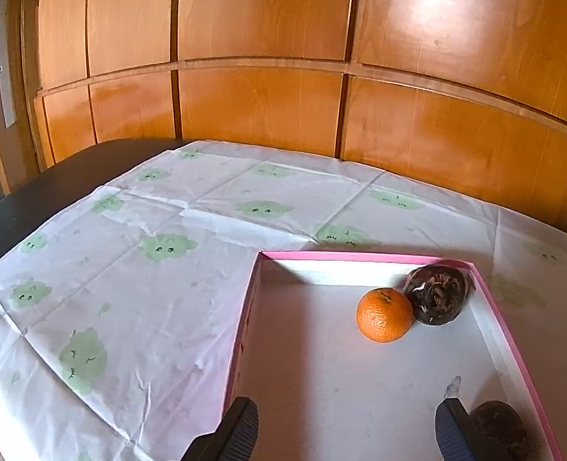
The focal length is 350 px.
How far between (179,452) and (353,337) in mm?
144

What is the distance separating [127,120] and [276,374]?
811 mm

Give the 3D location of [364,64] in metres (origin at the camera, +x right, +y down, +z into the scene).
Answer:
(0.111, -0.264, 0.486)

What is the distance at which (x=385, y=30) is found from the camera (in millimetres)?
442

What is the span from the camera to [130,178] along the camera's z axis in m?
0.53

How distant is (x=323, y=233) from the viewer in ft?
1.17

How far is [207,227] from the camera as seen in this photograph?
379mm

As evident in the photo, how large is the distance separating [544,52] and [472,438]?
1.639ft

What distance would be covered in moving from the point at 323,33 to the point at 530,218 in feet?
1.40

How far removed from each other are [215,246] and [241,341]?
0.15 m

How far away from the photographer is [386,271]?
27.7 centimetres

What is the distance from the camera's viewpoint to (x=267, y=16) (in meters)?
0.52

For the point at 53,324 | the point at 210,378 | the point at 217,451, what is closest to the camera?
the point at 217,451

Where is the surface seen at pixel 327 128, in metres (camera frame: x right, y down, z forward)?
(0.067, -0.174, 0.565)

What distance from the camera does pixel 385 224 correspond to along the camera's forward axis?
0.38 metres

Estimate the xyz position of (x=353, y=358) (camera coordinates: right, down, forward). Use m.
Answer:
(0.046, 0.087, 0.220)

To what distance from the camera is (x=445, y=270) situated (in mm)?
238

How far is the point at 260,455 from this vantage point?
6.40 inches

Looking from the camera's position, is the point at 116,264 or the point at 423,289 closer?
the point at 423,289

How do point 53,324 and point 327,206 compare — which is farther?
point 327,206

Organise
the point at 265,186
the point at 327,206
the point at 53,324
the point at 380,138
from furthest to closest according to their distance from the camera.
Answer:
1. the point at 380,138
2. the point at 265,186
3. the point at 327,206
4. the point at 53,324

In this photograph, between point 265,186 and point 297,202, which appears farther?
point 265,186

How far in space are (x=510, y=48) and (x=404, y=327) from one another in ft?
1.37
